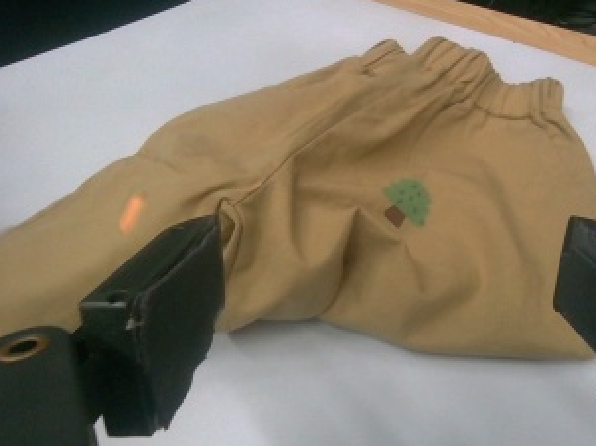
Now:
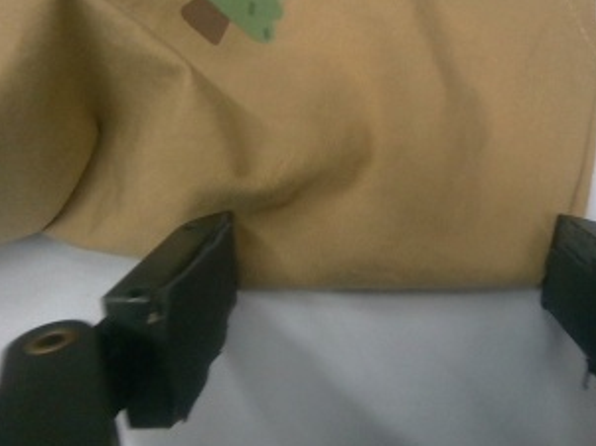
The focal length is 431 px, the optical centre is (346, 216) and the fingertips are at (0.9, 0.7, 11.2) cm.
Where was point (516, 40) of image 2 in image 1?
[556, 230]
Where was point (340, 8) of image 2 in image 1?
[456, 213]
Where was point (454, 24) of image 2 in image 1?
[520, 221]
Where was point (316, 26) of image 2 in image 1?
[444, 222]
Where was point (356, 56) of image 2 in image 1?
[470, 236]
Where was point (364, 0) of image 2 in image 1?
[473, 208]
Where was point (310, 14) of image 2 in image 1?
[440, 216]
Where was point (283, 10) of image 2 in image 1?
[430, 211]
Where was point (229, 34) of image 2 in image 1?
[404, 223]
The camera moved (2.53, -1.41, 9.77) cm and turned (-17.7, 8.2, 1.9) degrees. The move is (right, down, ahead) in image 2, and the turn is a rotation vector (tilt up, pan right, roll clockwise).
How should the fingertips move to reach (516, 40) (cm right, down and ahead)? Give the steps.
In image 1: (556, 230)
Lens distortion: small
Without the rotation = (556, 230) rotated by (17.7, -8.2, -1.9) degrees = (489, 91)
Disparity in y = 91 − 40 = 51 px
Pixels from centre = 91 − 216 = -125 px
Depth = (focal length × move down − pixels from centre × move ahead) ÷ disparity = (431 × (-1.41) − (-125) × 9.77) ÷ 51 = (-607.71 − (-1221.25)) ÷ 51 = 613.54 ÷ 51 = 12.0 cm
Right of the camera = (x − centre x) × depth ÷ focal length = (516 − 346) × 12.0 ÷ 431 = 4.7 cm
Down from the camera = (y − centre y) × depth ÷ focal length = (40 − 216) × 12.0 ÷ 431 = -4.9 cm
Offset = (right, down, depth) − fingertips = (4.7, -4.9, 12.0) − (0.9, 0.7, 11.2) = (3.8, -5.6, 0.8) cm
Would the fingertips close on that exact spot? no
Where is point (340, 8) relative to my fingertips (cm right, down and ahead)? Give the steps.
In image 1: (456, 213)
Lens distortion: small
Without the rotation = (456, 213) rotated by (17.7, -8.2, -1.9) degrees = (393, 74)
Disparity in y = 74 − 8 = 66 px
Pixels from centre = 74 − 216 = -142 px
Depth = (focal length × move down − pixels from centre × move ahead) ÷ disparity = (431 × (-1.41) − (-142) × 9.77) ÷ 66 = (-607.71 − (-1387.34)) ÷ 66 = 779.63 ÷ 66 = 11.8 cm
Right of the camera = (x − centre x) × depth ÷ focal length = (340 − 346) × 11.8 ÷ 431 = -0.2 cm
Down from the camera = (y − centre y) × depth ÷ focal length = (8 − 216) × 11.8 ÷ 431 = -5.7 cm
Offset = (right, down, depth) − fingertips = (-0.2, -5.7, 11.8) − (0.9, 0.7, 11.2) = (-1.1, -6.4, 0.6) cm
Would the fingertips close on that exact spot? no
